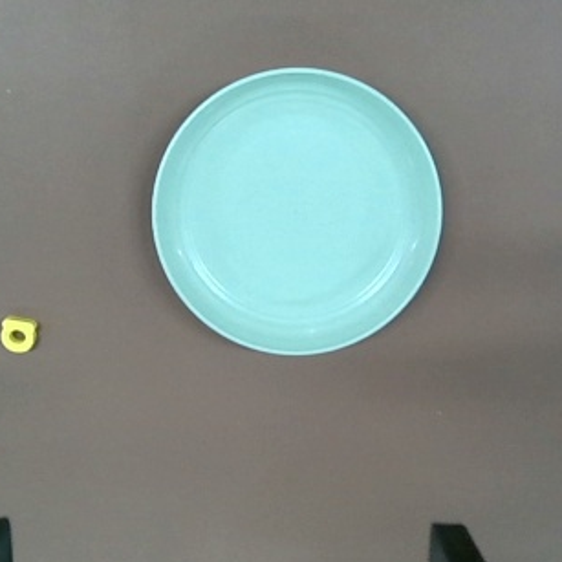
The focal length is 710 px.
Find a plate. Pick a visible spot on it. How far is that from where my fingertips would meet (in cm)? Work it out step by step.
Where the fingertips would meet: at (227, 539), depth ≈ 16.4 cm
Plate: at (295, 204), depth ≈ 50.4 cm
Ahead = object depth - fingertip depth = 50.4 - 16.4 = 34.0 cm
Right of the fingertips ≈ 2.6 cm
Down from the fingertips ≈ -11.4 cm
Total distance = sqrt(ahead^2 + right^2 + down^2) = sqrt(34.0^2 + 2.6^2 + (-11.4)^2) = 36.0 cm
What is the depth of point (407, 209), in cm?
49.8
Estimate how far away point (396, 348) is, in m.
0.535
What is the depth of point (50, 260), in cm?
51.7
